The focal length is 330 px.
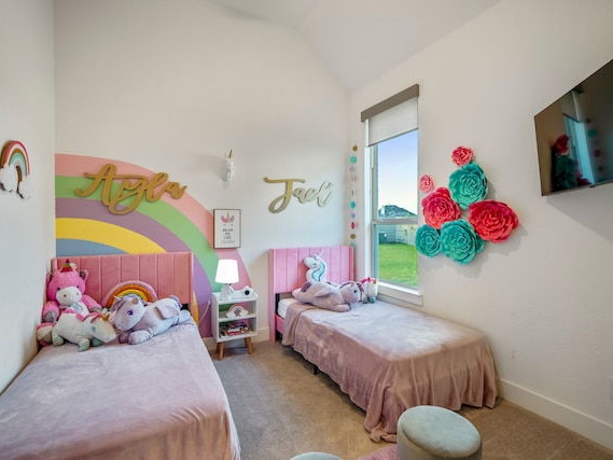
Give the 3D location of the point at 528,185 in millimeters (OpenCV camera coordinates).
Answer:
(1463, -290, 2109)

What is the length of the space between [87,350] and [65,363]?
8.0 inches

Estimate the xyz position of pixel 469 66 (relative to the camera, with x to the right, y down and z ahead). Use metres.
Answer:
(1.25, -1.25, 2.47)

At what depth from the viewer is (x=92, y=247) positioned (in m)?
2.79

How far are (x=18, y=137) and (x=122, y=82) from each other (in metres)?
1.19

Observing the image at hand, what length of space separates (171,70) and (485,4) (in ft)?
8.61

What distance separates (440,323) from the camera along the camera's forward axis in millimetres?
2487

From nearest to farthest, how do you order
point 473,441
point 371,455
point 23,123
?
1. point 473,441
2. point 371,455
3. point 23,123

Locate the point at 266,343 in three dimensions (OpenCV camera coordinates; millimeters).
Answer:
(-399, 1151, 3381)

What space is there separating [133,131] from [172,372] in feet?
7.00

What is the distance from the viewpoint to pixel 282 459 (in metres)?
1.70

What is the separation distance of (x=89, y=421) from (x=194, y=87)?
109 inches

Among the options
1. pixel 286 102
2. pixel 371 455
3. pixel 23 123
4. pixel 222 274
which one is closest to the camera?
pixel 371 455

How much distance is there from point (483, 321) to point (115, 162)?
3209 mm

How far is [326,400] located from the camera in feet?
7.43

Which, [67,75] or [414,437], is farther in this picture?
[67,75]

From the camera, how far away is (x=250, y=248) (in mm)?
3385

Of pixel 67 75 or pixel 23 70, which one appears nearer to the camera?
pixel 23 70

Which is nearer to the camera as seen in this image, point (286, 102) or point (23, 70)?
point (23, 70)

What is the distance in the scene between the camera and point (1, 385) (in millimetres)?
1668

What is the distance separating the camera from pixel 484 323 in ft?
7.81

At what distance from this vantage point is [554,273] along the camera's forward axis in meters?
1.98

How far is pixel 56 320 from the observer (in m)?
2.31
